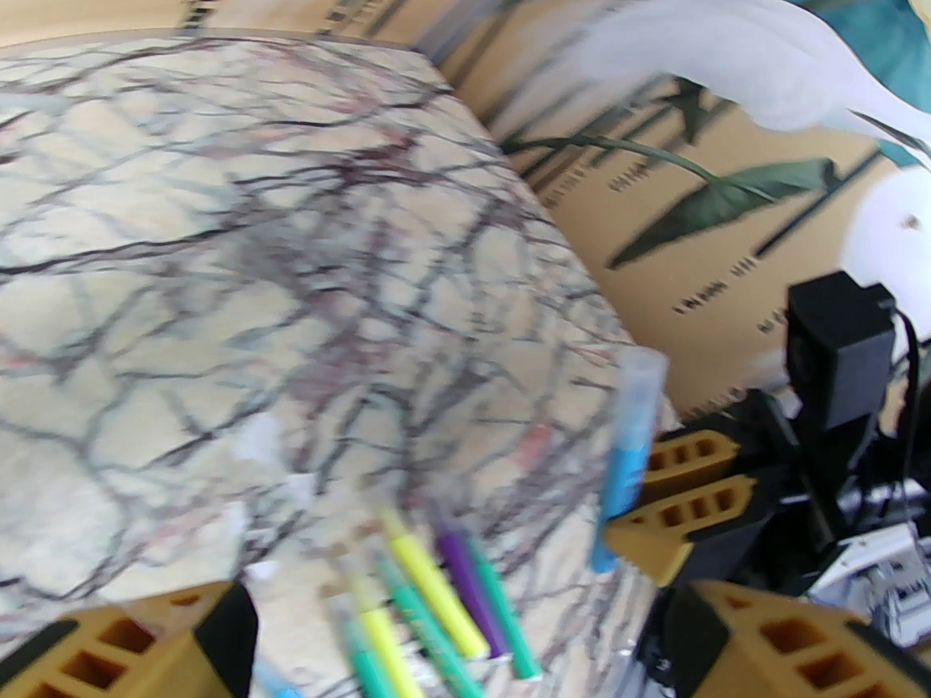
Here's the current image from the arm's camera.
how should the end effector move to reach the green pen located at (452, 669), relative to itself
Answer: Right 0.003 m / down 0.213 m / forward 0.101 m
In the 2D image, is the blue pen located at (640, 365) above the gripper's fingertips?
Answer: Yes
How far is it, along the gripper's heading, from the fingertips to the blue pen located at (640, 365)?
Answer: 0.090 m
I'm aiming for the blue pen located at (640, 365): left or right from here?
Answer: Right
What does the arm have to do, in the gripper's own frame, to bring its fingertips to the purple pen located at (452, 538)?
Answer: Right 0.006 m / down 0.174 m / forward 0.179 m
